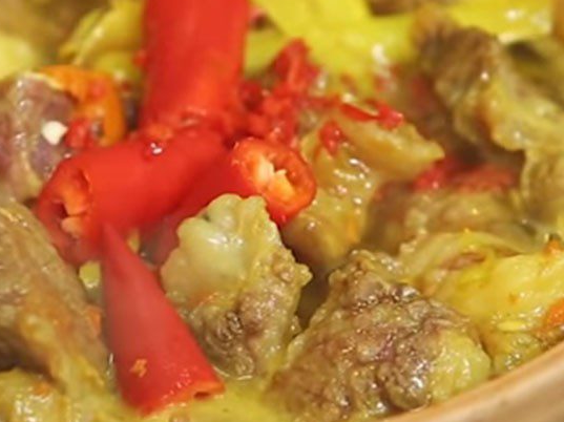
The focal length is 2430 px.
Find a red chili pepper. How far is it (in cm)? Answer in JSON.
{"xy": [148, 335], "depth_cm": 48.2}
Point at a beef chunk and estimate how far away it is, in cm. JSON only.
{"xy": [377, 350], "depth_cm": 47.7}
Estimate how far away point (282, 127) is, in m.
0.529
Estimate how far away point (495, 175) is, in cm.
53.3
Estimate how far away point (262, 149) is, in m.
0.507
